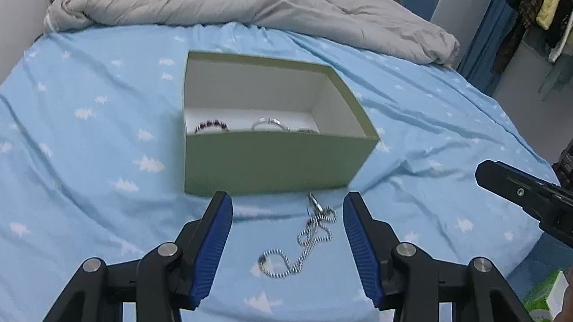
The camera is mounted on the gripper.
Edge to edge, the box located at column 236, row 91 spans 285 millimeters.
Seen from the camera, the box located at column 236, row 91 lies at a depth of 446 millimeters.
